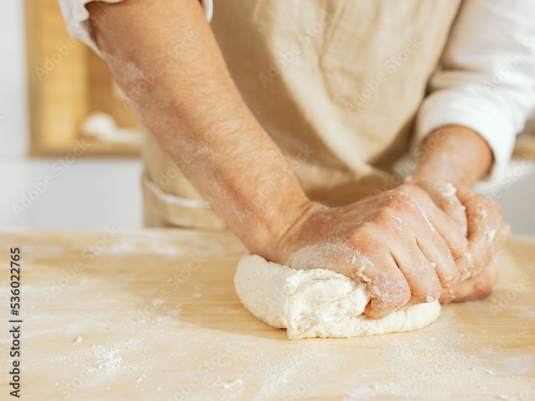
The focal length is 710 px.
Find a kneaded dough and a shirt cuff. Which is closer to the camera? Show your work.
Kneaded dough: at (319, 301), depth ≈ 56.1 cm
Shirt cuff: at (470, 120), depth ≈ 77.4 cm
Comparison: 56.1 < 77.4
Answer: kneaded dough
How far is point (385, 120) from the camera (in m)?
0.83
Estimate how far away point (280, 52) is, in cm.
74.1
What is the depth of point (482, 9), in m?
0.81
